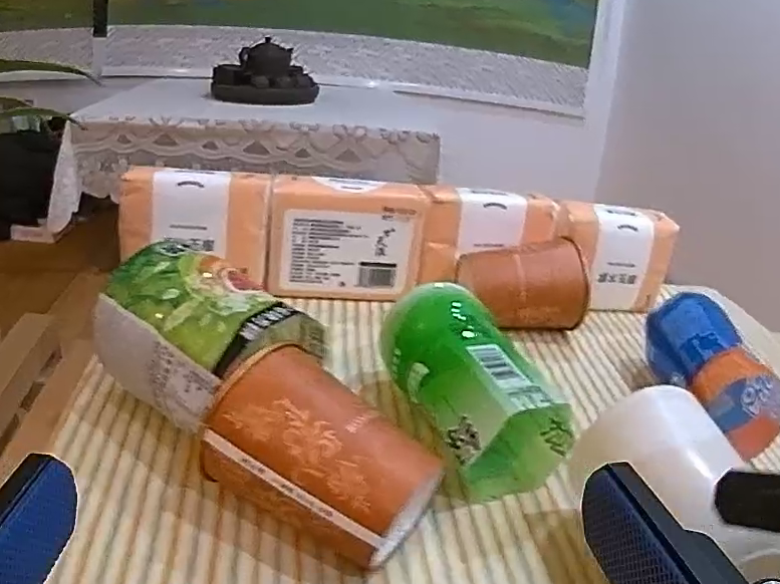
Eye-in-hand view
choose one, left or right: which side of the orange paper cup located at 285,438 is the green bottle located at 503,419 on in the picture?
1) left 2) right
2

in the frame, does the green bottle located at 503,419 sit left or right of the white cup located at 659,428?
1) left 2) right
1

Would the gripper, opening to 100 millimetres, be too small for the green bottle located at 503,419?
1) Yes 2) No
2

